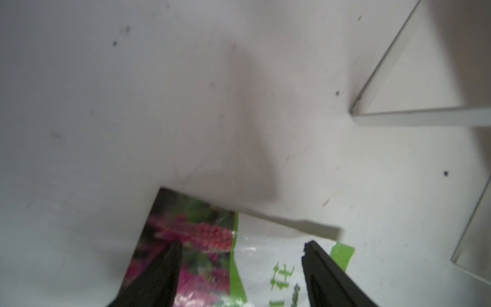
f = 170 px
To bring the tool in line with the seed bag seen at 212,239, nudge it left.
On the wrist cam picture, the seed bag seen at 212,239 is away from where the fingers aim, vertically, by 0.2 centimetres up.
